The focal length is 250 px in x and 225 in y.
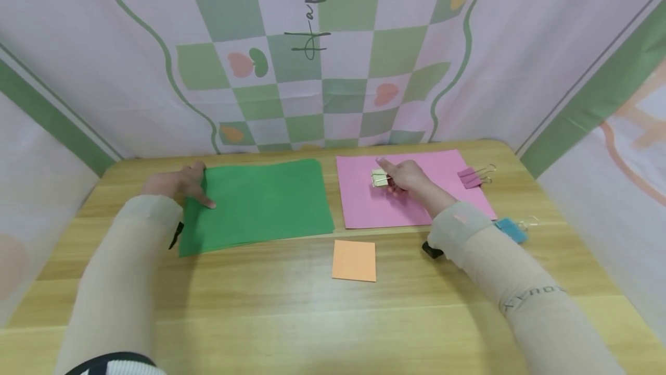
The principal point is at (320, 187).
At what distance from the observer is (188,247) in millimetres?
472

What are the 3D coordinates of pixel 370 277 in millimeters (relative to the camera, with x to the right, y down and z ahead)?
(86, 171, 426)

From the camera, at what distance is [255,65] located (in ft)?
1.406

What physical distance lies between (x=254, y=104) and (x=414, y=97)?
1.081 ft

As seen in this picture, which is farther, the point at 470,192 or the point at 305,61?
the point at 470,192

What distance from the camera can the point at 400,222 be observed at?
1.623 ft

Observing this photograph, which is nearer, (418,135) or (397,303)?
(397,303)

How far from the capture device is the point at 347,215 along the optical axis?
0.508 m

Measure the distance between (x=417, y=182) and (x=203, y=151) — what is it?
1.678ft

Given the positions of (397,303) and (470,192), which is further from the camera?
(470,192)

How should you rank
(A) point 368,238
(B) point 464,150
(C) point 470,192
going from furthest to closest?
(B) point 464,150
(C) point 470,192
(A) point 368,238

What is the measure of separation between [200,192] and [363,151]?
1.282 ft

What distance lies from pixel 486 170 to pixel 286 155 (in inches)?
17.96

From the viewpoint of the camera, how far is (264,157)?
2.146 ft

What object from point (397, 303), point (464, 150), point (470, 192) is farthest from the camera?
point (464, 150)

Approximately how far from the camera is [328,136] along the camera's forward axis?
608 mm

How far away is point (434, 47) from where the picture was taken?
0.423 metres

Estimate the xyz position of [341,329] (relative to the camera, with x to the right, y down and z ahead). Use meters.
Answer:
(0.032, 0.241, 0.379)

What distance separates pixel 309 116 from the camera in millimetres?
546

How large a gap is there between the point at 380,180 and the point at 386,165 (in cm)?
3.6

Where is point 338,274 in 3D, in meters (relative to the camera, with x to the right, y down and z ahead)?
(0.031, 0.168, 0.432)

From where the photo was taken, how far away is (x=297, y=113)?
53.6 centimetres

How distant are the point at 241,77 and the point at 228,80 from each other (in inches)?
0.96
